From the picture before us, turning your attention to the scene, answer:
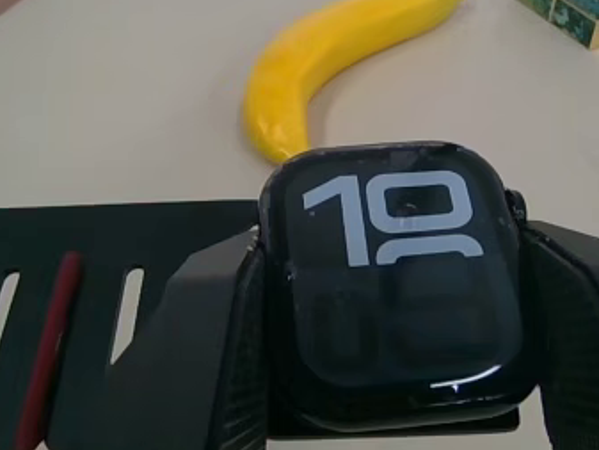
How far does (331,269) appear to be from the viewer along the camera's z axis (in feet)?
0.303

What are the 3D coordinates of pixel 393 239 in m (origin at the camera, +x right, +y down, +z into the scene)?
(0.013, 0.002, 0.093)

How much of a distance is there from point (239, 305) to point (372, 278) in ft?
0.073

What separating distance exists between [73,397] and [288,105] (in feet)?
0.872

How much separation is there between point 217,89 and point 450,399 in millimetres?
332

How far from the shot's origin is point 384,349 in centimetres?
8.7

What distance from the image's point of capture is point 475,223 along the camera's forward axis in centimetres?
9.4

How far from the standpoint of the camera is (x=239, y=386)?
69 millimetres

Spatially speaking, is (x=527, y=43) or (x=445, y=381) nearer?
(x=445, y=381)

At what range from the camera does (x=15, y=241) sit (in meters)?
0.118

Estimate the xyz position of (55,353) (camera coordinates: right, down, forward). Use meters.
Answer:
(-0.035, 0.018, 0.103)

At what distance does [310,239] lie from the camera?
3.73 inches

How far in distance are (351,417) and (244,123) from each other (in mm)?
300

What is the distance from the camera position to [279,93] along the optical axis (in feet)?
1.164

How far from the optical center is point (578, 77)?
387 mm

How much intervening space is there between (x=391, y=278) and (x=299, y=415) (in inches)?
0.82

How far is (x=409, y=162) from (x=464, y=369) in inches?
1.17

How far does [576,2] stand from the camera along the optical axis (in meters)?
0.399

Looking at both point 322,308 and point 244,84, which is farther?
point 244,84

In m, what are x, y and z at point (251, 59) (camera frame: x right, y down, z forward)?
(-0.029, -0.099, 0.411)

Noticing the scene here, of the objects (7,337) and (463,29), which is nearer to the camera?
(7,337)
